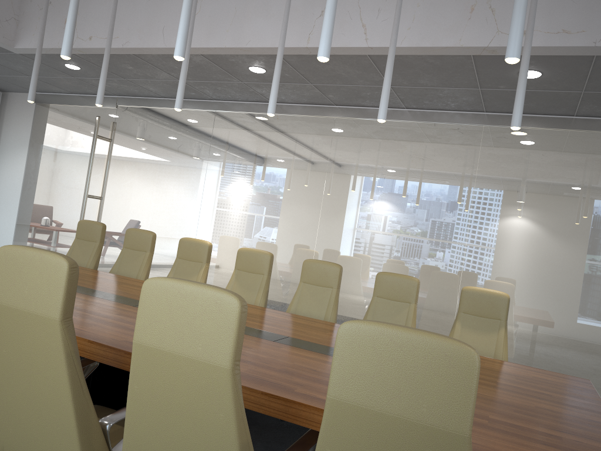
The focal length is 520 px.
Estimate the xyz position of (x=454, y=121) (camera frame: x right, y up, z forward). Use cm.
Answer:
(197, 133, 666)

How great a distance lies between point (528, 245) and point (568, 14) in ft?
9.31

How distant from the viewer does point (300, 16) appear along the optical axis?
5.24 m

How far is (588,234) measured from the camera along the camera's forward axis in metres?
6.00

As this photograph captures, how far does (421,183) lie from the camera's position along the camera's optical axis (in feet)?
22.3

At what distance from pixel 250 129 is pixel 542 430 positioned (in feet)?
20.4

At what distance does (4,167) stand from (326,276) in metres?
7.71

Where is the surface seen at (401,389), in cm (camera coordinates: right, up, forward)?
(30, -48, 154)

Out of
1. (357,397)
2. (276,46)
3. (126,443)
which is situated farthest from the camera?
(276,46)

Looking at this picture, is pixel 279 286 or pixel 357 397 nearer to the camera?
pixel 357 397

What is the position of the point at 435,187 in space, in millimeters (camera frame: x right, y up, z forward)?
(1747, 489, 6721)

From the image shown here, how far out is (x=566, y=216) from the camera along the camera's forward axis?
610cm

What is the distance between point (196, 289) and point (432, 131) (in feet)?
18.2

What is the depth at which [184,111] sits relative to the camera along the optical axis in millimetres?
8373

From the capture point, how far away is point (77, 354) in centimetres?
219

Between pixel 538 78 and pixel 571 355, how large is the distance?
316 centimetres

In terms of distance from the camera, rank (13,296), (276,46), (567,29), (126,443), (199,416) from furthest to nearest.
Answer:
(276,46), (567,29), (13,296), (126,443), (199,416)

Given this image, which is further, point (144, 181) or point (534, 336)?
point (144, 181)

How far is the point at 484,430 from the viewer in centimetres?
233

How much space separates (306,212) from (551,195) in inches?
124

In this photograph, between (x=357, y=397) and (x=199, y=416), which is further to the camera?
(x=199, y=416)

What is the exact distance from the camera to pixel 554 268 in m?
6.11

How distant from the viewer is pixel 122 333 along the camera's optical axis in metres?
3.09
